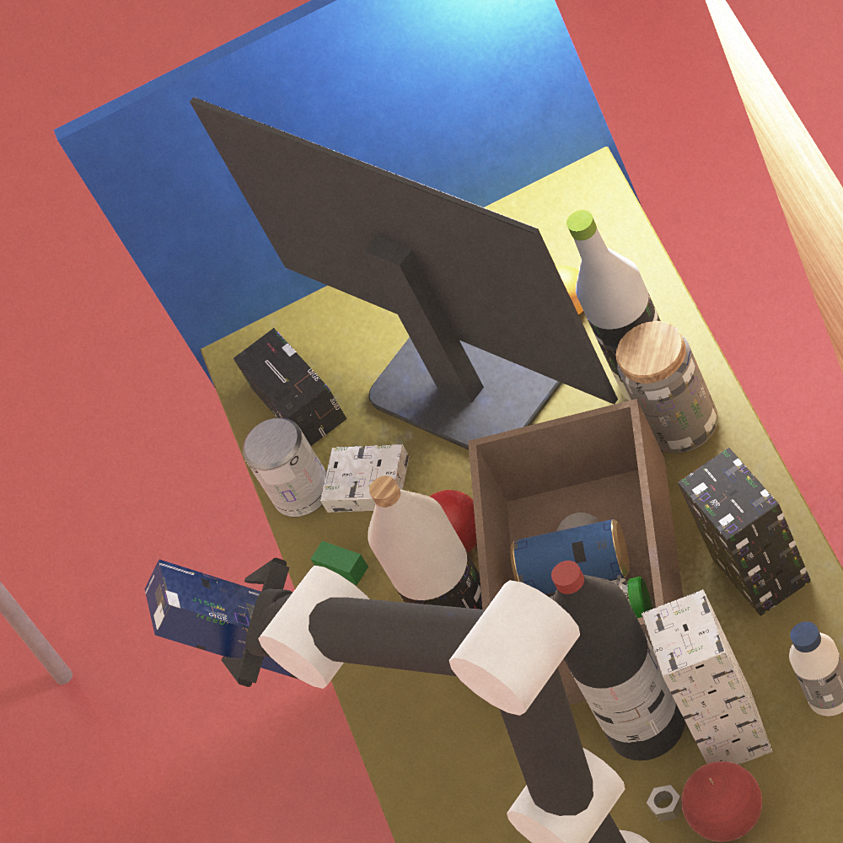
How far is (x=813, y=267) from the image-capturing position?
4083mm

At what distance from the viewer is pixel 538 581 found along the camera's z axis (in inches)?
135.08

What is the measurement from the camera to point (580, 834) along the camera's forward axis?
10.106ft

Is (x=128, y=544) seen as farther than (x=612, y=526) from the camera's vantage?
Yes

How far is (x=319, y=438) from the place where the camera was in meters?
3.756

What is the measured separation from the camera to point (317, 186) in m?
3.532

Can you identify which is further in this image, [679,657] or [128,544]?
[128,544]

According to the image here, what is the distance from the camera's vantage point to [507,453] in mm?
3536

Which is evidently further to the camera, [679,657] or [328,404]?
[328,404]

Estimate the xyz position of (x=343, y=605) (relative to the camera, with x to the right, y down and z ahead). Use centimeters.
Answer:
(-7.6, 17.9, 301.8)

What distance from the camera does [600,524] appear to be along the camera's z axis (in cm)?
343.2

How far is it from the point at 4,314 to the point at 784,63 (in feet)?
4.415

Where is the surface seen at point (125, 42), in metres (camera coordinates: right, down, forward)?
(-0.520, -0.665, 5.436)

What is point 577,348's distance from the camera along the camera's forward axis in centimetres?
344.9

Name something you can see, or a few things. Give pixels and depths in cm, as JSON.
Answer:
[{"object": "block", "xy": [340, 561], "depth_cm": 360.4}, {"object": "bottle", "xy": [617, 667], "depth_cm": 320.5}]

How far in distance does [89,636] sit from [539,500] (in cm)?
128.7

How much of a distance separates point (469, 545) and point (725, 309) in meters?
1.214

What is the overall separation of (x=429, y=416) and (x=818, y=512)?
2.903 ft
